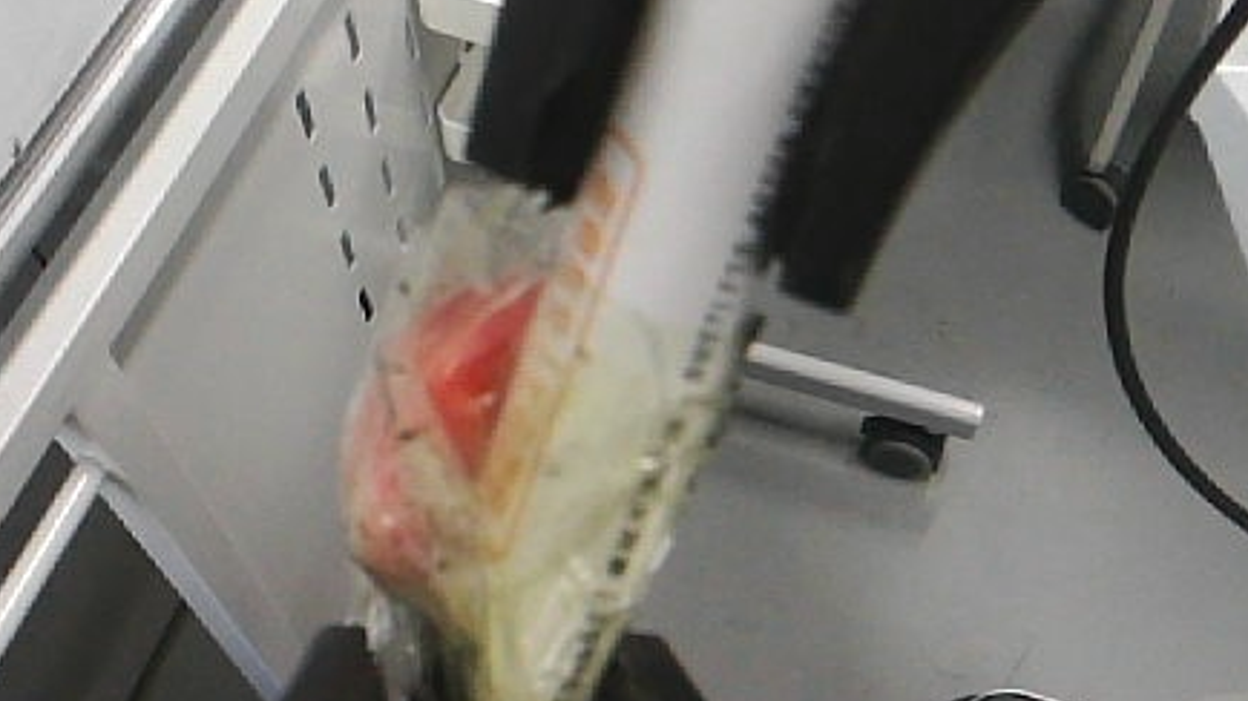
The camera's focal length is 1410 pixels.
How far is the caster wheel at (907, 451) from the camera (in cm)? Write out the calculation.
True span ≈ 6.3 cm
Opposite edges: (862, 440), (940, 460)
Span in pixels = √((940 - 862)² + (460 - 440)²) = 81 px
Distance = focal length · true span / span in pixels = 1410 · 6.3 / 81 = 109.7 cm
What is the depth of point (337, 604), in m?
0.686
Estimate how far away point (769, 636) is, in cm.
111.1
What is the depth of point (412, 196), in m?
0.632
